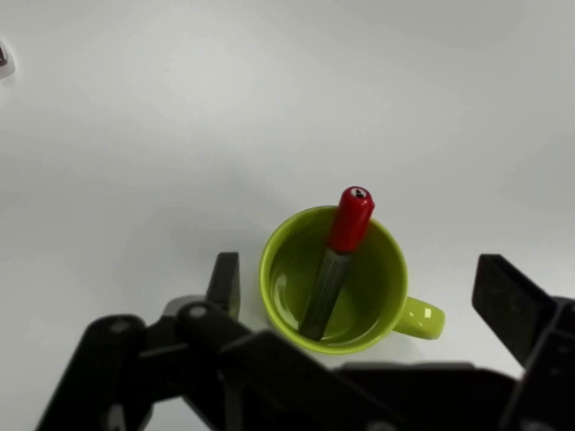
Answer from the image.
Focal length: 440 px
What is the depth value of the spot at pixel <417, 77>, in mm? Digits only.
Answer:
390
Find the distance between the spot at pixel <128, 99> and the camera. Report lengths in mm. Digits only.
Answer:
372
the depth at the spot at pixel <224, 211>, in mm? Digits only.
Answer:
350
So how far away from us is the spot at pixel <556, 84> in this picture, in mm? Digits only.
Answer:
394
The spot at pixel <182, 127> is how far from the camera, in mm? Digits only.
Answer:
367
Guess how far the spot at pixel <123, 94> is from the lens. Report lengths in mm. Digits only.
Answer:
373
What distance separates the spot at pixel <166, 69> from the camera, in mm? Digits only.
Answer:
381
